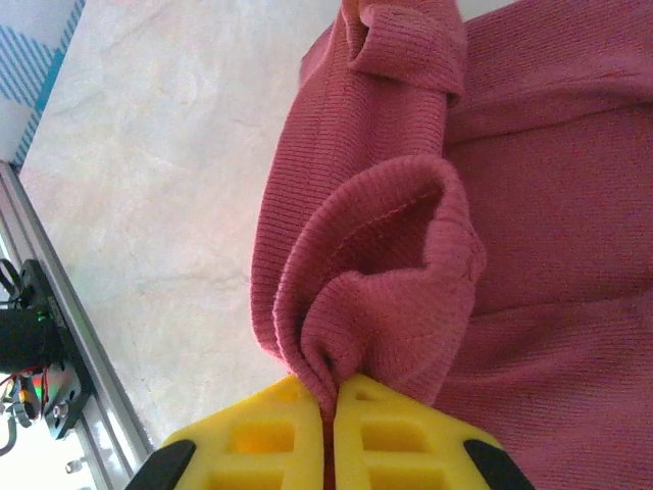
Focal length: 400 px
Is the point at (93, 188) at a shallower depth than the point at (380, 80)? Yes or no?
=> no
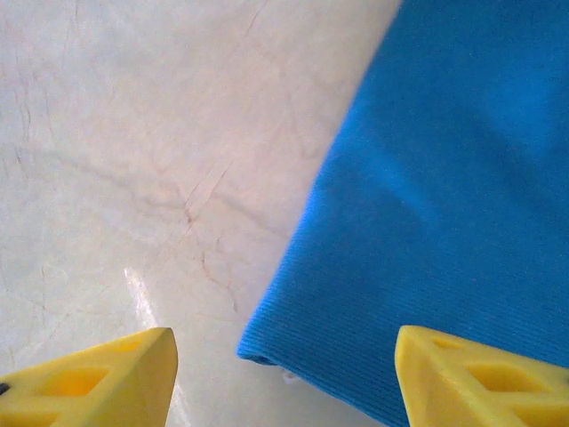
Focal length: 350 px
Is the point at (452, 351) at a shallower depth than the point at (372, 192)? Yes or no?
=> yes
